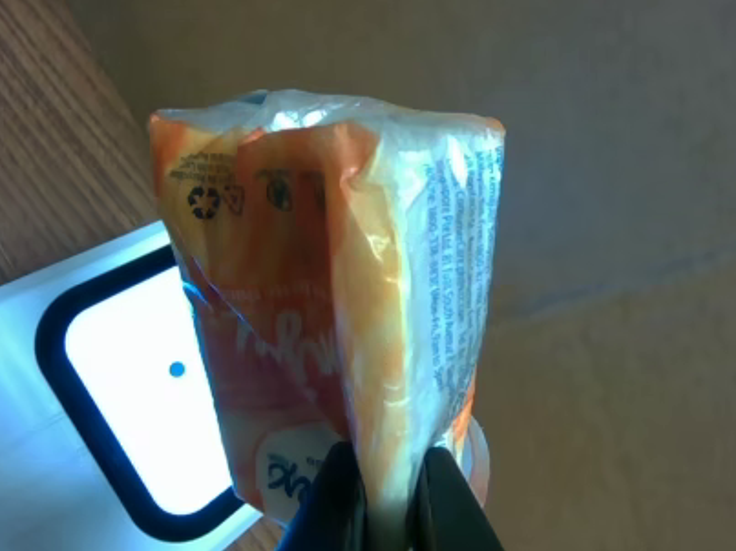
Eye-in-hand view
How far back from the lens is the point at (90, 62) (centimeters)? Don't use digits.
Answer:
twenty-seven centimetres
What depth would a depth sensor at the camera report for the point at (395, 166) (centimeters)? Don't use digits.
Answer:
seven centimetres
Is the point at (384, 332) nearer to the point the photo was taken from than the point at (165, 480)? Write 1 for yes and 0 for no.
Answer:
1
Camera-to-point at (309, 35) range (centimeters)? Don't use digits.
Answer:
twenty-four centimetres
does the point at (590, 520) sit further than 10 centimetres away from the lens
Write 1 for yes and 0 for no.
Answer:
1
what depth is the point at (262, 42) at
(Unit: centimeters) Don't use digits.
Answer:
twenty-five centimetres
